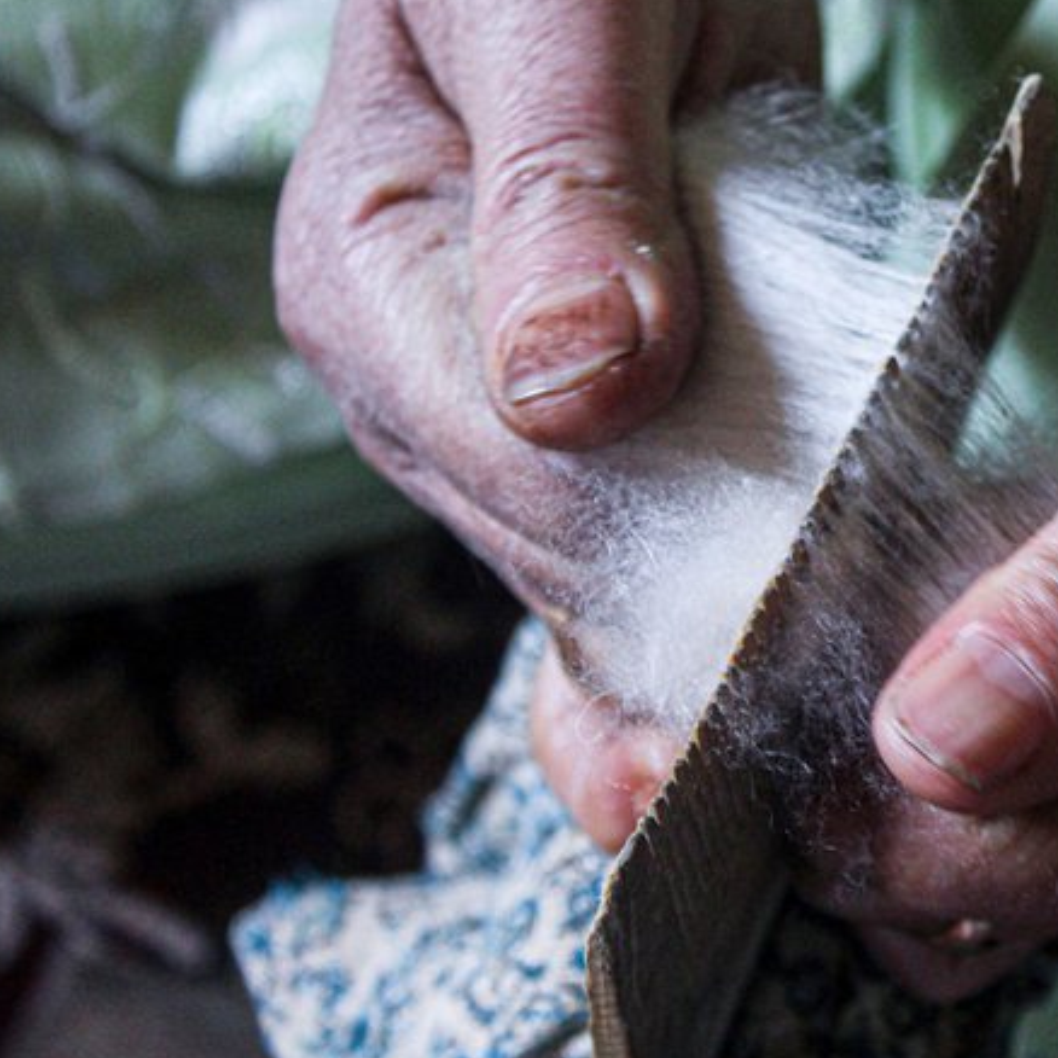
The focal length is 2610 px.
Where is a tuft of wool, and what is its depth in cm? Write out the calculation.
Location: (779, 438)
Edge pixels: (786, 800), (836, 112)
Apparent size = sqrt((836 - 786)**2 + (800 - 112)**2) = 690 px
Physical size ~ 7.8 cm
Depth = focal length * physical size / apparent size = 2610 * 7.8 / 690 = 29.5 cm
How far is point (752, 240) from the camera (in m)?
0.306
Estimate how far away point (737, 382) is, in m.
0.298
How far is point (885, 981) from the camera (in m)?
0.323
